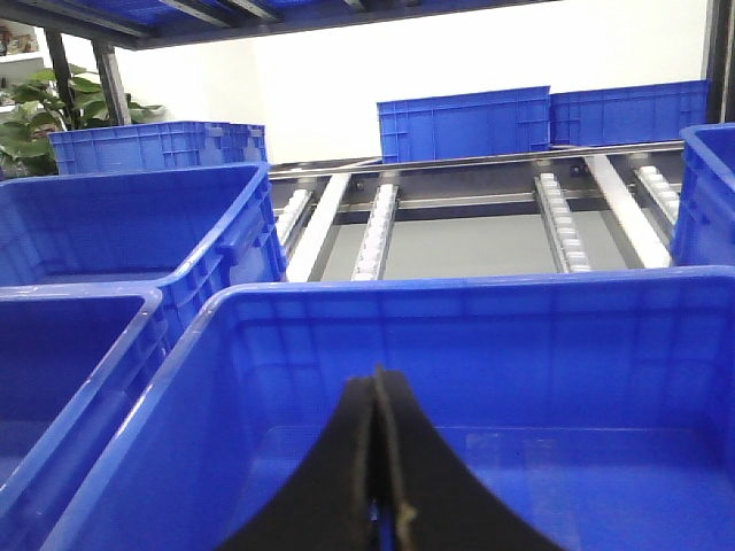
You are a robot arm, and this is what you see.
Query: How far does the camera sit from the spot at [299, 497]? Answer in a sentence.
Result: Relative to the camera, the spot at [299, 497] sits at a depth of 7.2 cm.
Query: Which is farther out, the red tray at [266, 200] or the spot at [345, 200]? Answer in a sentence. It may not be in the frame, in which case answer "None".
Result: None
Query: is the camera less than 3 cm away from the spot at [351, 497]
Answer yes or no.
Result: No
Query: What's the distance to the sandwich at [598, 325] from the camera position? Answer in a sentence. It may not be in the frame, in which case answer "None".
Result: None
